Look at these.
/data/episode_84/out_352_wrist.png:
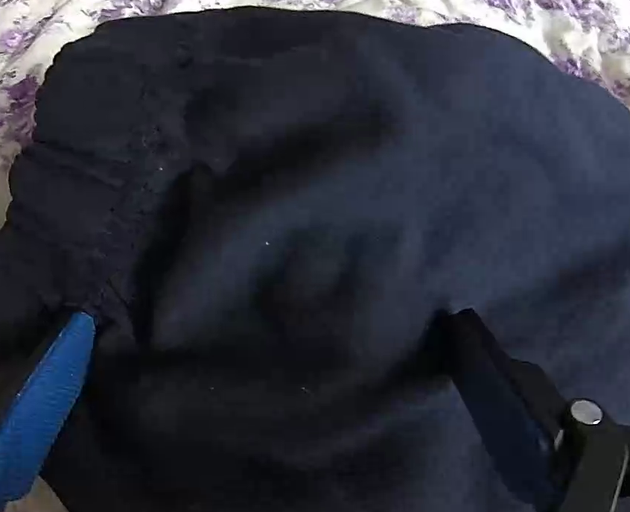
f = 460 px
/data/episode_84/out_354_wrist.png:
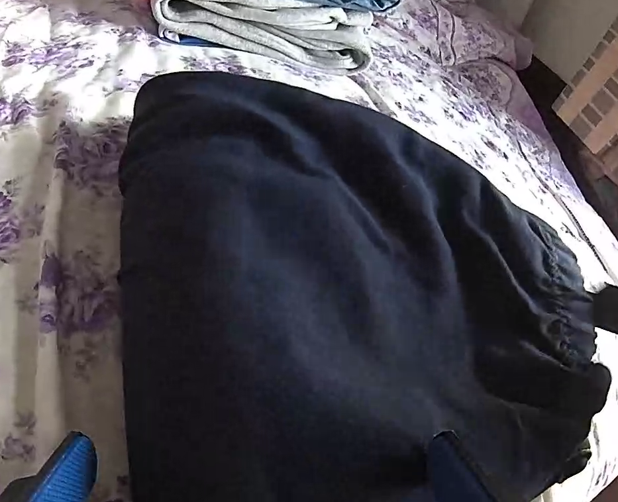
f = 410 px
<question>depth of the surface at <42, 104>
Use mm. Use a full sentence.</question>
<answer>Along the camera's viewing axis, the surface at <42, 104> is 206 mm out.</answer>
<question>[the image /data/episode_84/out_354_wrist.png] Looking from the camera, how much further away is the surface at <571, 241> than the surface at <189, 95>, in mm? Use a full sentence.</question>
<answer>How much farther the surface at <571, 241> is than the surface at <189, 95> from the camera: 317 mm.</answer>
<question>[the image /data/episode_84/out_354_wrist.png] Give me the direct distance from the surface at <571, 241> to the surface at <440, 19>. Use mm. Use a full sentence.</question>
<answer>The actual distance between the surface at <571, 241> and the surface at <440, 19> is close to 549 mm.</answer>
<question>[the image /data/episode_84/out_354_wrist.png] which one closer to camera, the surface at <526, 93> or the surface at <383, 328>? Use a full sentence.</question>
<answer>For the surface at <526, 93> versus the surface at <383, 328>, closer to the camera is the surface at <383, 328>.</answer>
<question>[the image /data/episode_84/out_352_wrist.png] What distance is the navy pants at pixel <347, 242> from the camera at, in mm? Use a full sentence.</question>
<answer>The navy pants at pixel <347, 242> is at a depth of 100 mm.</answer>
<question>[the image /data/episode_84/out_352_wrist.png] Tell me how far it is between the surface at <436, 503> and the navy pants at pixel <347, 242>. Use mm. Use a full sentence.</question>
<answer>The Euclidean distance from the surface at <436, 503> to the navy pants at pixel <347, 242> measures 64 mm.</answer>
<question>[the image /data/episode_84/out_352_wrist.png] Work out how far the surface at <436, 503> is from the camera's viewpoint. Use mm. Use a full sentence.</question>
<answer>The surface at <436, 503> sits 91 mm from the camera.</answer>
